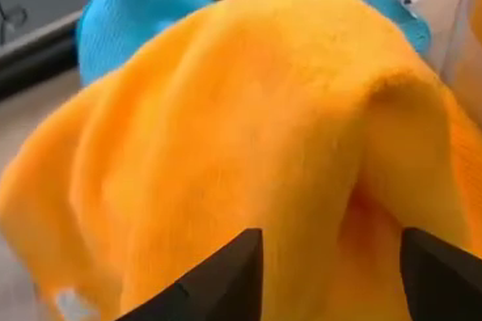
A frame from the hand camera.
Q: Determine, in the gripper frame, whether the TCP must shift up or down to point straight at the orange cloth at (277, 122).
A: It's up.
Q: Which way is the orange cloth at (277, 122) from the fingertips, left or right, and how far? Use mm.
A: I'd say 17 millimetres to the left.
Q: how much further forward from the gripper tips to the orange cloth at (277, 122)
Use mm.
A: That'd be 32 millimetres.
